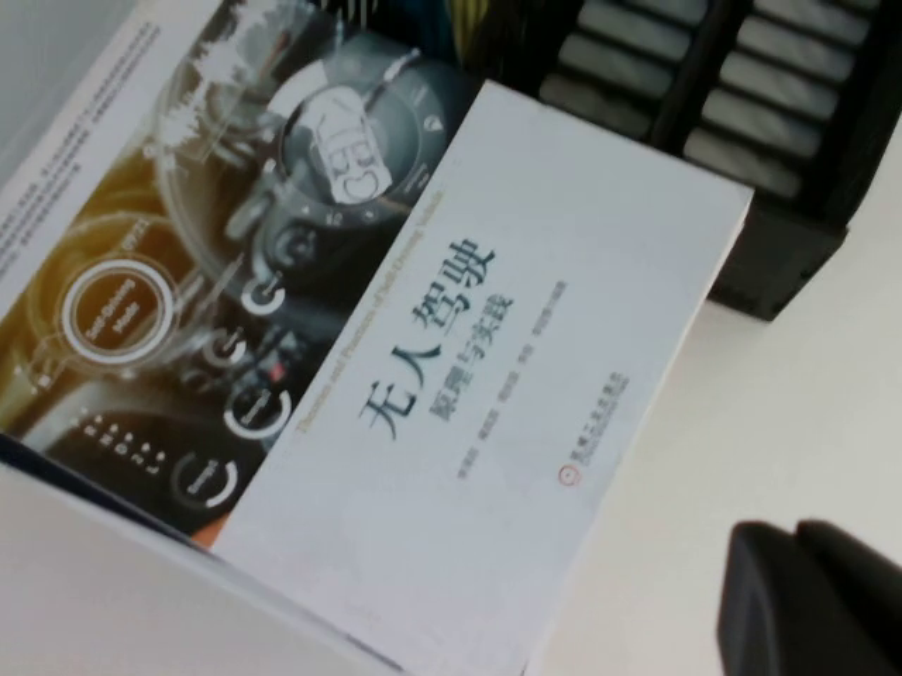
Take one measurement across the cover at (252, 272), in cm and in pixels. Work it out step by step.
True span ≈ 23.7 cm
Edges: (27, 163), (623, 453)
Apparent span = √((623 - 27)² + (453 - 163)²) = 663 px
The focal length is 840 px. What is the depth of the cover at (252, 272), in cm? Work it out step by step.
Depth = focal length × true span / apparent span = 840 × 23.7 / 663 = 30.0 cm
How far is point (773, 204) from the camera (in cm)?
32.4
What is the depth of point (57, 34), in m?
0.445
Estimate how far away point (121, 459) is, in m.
0.279
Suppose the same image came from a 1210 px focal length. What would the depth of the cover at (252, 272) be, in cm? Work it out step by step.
Depth = focal length × true span / apparent span = 1210 × 23.7 / 663 = 43.3 cm
